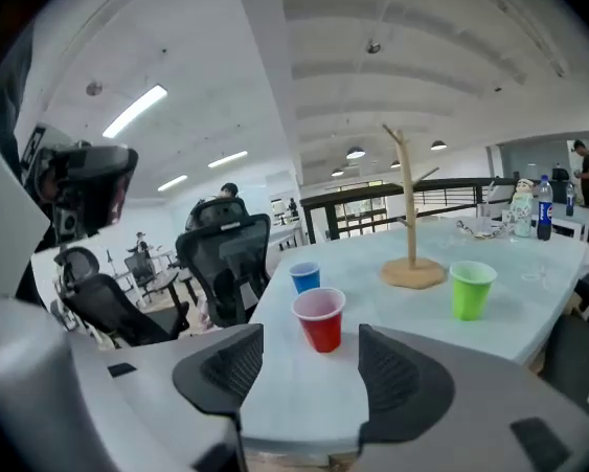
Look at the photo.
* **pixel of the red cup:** 320,319
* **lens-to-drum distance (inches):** Not found
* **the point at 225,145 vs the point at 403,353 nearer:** point at 403,353
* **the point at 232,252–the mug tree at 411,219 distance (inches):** 33.7
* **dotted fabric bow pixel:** Not found
